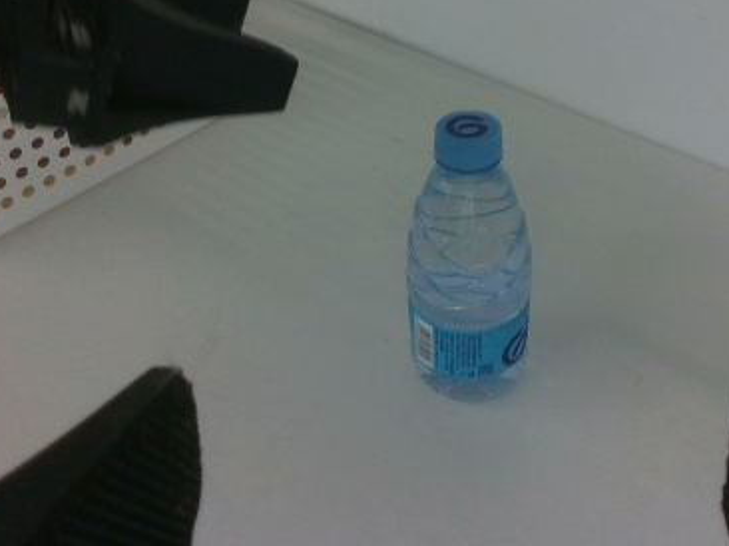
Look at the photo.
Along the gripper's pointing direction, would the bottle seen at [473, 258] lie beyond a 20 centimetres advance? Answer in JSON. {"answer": true}
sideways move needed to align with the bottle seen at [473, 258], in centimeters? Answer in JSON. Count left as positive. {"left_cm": -1.8}
